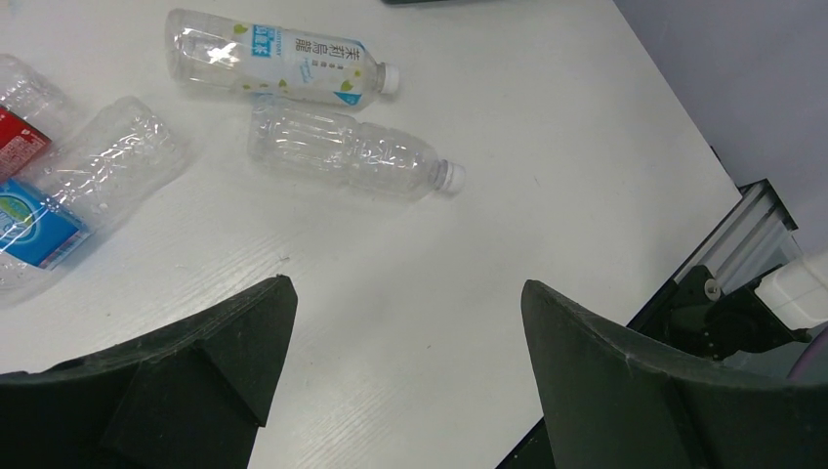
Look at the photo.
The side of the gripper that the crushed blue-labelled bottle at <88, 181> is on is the left.
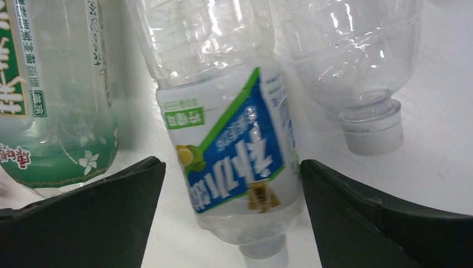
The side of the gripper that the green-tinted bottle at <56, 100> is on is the left.
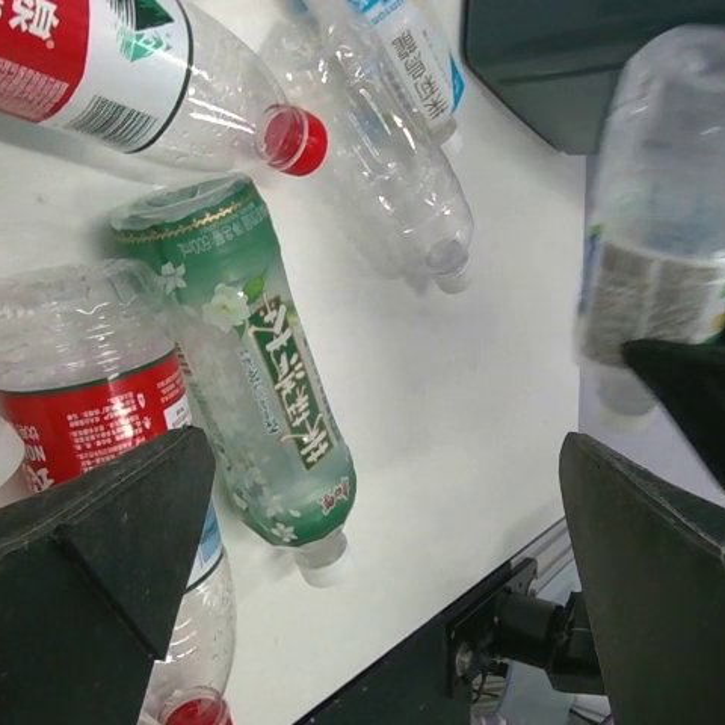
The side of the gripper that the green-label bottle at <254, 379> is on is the left.
